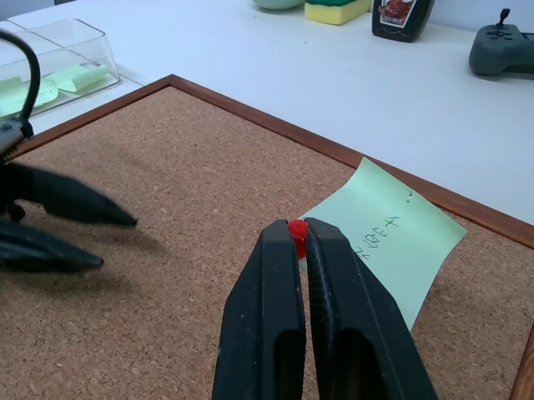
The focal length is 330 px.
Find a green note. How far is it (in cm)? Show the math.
Pixel: (388, 235)
Edges: (346, 183), (434, 277)
Size in pixels = √((434 − 346)² + (277 − 183)²) = 129 px
Real size ≈ 5.9 cm
Depth = focal length × real size / size in pixels = 330 × 5.9 / 129 = 15.1 cm
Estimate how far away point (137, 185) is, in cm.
24.5
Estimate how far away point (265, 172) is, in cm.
25.1
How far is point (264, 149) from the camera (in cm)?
27.1
